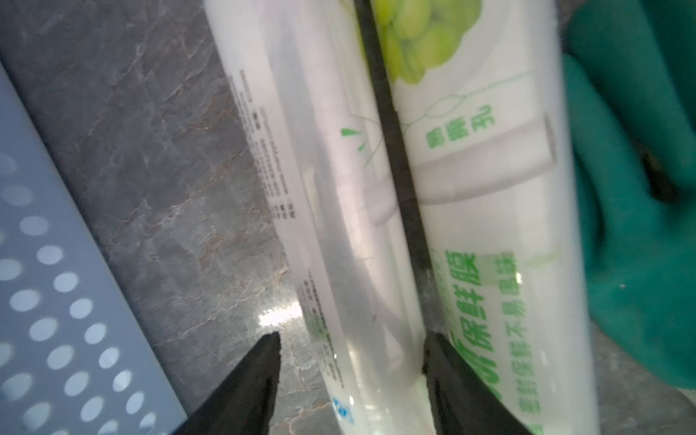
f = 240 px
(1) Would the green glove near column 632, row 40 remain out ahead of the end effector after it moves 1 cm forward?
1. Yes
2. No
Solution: 1
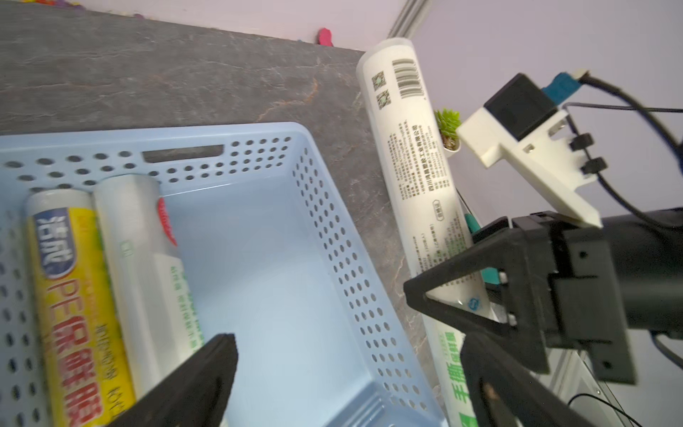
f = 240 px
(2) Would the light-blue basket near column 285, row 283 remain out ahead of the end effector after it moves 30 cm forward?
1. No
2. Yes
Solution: 1
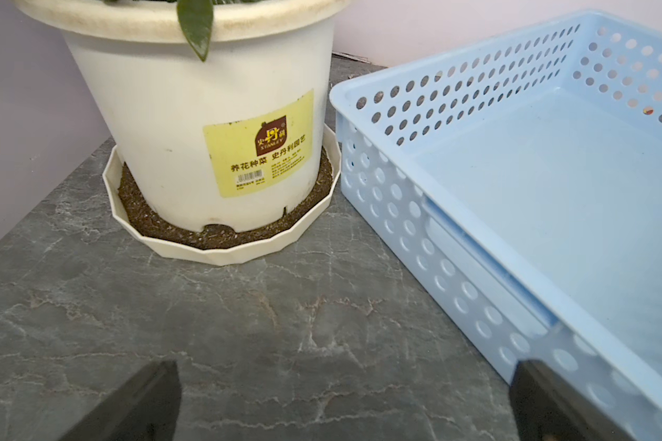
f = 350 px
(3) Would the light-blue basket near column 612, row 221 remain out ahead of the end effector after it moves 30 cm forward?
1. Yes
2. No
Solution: 2
